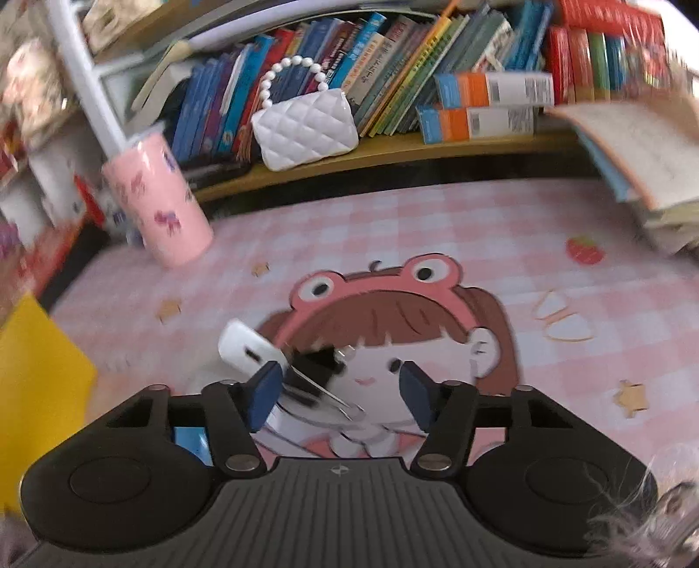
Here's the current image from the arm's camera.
Prompt: Tell me by how much pixel (275, 217) is farther from the camera than pixel (517, 521). In cm, please. Tell me briefly.
Response: I'd say 36.3 centimeters.

Prompt: Which of the white charger at (249, 350) and pixel (341, 150) is the camera farther from? Tell me briefly.
Response: Pixel (341, 150) is the farther one.

Prompt: Please tell me whether pixel (322, 235) or the black binder clip at (315, 376) is farther from the camera. Tell me briefly.
Response: The farther one is pixel (322, 235).

Prompt: Using depth, how far is the white charger at (249, 350) from the black binder clip at (315, 376)? In cm, please. Tell me briefly.
Response: Looks like 4.1 centimeters.

